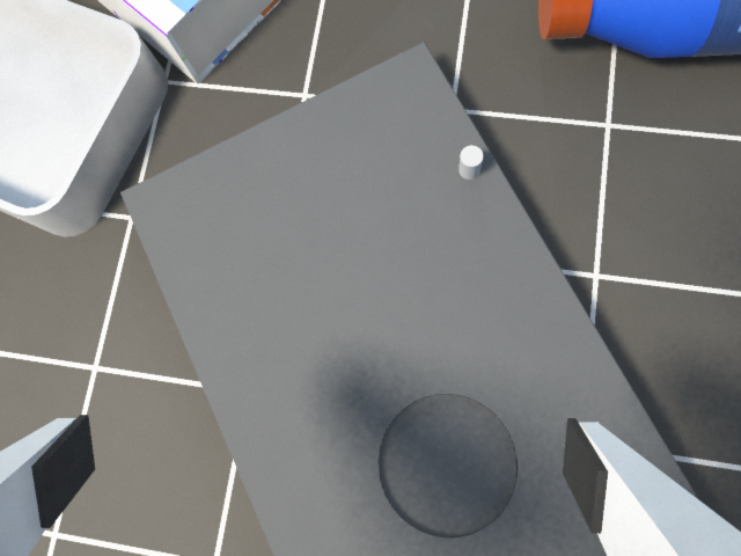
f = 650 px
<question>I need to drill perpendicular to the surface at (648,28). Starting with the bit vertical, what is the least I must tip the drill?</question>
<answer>74°</answer>
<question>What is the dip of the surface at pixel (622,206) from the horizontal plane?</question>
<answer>0°</answer>
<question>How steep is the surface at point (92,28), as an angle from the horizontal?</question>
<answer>90°</answer>
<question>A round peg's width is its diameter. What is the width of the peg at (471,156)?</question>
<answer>0.3in</answer>
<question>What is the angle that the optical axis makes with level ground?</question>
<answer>76°</answer>
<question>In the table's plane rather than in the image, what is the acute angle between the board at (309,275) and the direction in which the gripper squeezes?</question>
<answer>63°</answer>
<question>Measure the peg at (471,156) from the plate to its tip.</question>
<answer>0.4in</answer>
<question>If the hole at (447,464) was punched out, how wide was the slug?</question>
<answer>1.7in</answer>
